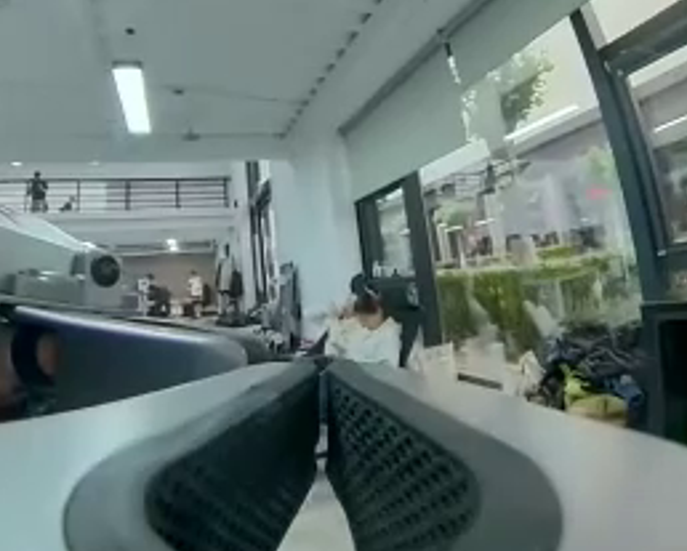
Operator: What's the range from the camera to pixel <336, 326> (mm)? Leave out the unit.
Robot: 2747
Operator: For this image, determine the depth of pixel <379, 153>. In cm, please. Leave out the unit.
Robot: 313.8
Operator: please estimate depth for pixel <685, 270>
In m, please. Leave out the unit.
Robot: 1.315
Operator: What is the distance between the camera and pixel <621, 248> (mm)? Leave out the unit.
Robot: 1576
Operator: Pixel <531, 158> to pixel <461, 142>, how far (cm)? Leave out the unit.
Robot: 46.1
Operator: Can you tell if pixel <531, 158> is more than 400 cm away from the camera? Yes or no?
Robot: No
